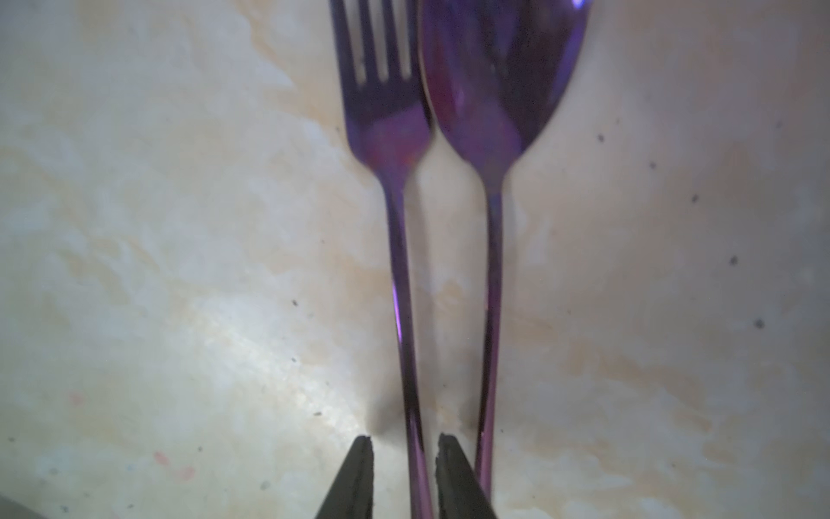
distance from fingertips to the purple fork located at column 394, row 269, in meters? It measures 0.051 m.
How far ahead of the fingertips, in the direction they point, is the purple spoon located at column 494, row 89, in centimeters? About 2.7 cm, forward only.
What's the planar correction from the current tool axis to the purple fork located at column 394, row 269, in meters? The sideways and vertical offset from the gripper's axis to the purple fork located at column 394, row 269 is 0.010 m to the left and 0.047 m up.
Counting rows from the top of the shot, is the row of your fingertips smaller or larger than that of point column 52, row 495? The row number is smaller for the fingertips.
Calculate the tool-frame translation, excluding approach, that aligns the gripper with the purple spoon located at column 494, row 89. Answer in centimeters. Go 1.7 cm to the right and 9.2 cm up.
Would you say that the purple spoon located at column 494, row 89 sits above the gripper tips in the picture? Yes.
